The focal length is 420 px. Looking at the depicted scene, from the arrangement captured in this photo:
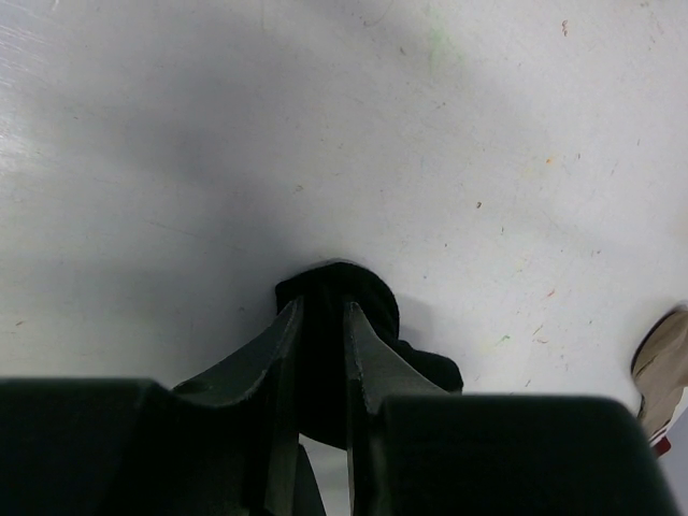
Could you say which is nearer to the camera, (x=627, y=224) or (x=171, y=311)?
(x=171, y=311)

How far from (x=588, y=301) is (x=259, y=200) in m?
0.25

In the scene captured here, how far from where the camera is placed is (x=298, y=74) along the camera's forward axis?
12.4 cm

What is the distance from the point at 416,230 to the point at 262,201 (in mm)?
69

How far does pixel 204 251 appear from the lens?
0.14 meters

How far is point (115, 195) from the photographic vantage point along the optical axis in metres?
0.12

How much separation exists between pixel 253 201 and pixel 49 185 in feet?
0.18

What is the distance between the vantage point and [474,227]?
0.632ft

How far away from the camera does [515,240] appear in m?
0.21

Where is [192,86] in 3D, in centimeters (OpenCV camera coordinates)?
(-4.0, -4.7, 11.2)

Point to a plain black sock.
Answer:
[371,312]

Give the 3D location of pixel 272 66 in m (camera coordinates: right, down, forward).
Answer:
(-0.020, -0.055, 0.119)

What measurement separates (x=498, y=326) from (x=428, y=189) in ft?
0.37

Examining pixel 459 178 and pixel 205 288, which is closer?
pixel 205 288

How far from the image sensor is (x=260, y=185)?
0.13 m

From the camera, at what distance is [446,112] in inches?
6.11

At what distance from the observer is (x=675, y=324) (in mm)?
362

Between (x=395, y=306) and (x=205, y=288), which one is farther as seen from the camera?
(x=395, y=306)
